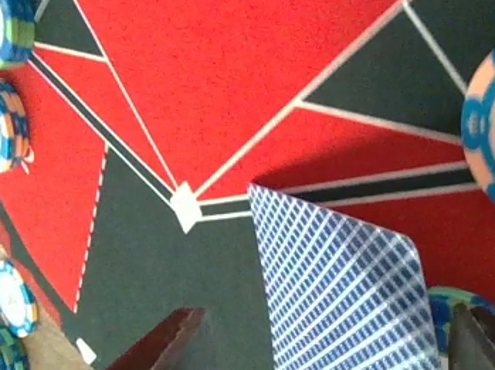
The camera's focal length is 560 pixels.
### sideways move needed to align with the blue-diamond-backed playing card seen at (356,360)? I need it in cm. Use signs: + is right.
0.7

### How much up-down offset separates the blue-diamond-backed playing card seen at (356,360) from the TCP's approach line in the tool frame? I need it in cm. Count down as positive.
3.4

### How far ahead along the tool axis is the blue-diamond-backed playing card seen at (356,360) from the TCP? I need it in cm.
2.8

